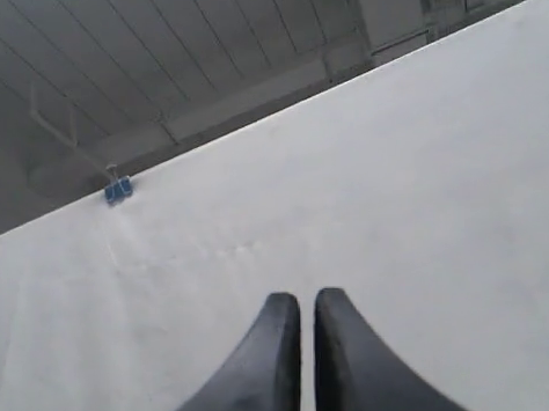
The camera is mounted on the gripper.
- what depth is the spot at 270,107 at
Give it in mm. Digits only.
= 2762
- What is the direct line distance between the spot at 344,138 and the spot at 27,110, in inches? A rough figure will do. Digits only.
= 76
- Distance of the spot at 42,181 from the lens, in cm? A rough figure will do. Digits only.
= 285
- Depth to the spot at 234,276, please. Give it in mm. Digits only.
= 886
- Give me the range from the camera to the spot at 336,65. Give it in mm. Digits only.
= 2613
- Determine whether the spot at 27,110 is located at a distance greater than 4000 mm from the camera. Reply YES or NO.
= NO
